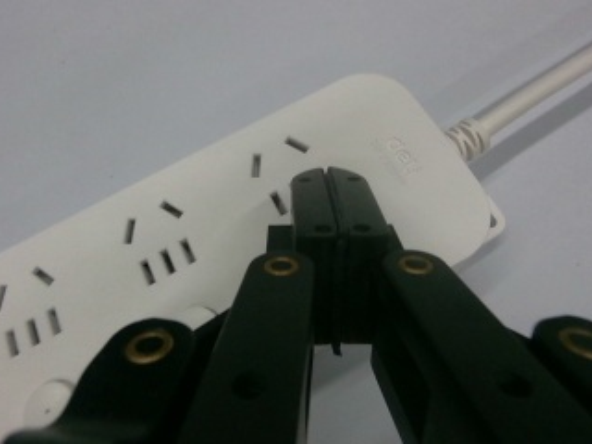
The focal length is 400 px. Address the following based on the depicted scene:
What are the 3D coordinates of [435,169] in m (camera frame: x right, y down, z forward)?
(0.040, -0.015, 0.114)

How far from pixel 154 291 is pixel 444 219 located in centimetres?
8.3

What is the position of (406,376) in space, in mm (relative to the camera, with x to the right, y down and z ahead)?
(19, 26, 68)

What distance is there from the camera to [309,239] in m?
0.080

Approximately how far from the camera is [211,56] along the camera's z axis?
178 mm

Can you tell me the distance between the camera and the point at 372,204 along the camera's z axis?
0.088 m

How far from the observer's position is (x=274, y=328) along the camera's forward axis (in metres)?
0.062

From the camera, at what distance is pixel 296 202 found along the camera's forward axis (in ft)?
0.297

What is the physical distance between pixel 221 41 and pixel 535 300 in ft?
0.533

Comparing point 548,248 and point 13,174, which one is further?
point 13,174

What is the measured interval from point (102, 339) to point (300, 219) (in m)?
0.067

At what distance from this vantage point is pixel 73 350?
10.9 centimetres

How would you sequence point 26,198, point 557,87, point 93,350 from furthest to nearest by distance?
1. point 26,198
2. point 557,87
3. point 93,350

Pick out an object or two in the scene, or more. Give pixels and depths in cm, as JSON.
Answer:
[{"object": "long white plastic power strip", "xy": [184, 230], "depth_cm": 11.7}]

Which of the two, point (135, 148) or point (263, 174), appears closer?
point (263, 174)

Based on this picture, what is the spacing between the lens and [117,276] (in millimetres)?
114

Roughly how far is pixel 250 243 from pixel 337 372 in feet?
0.171

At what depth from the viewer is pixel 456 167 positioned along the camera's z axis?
114mm
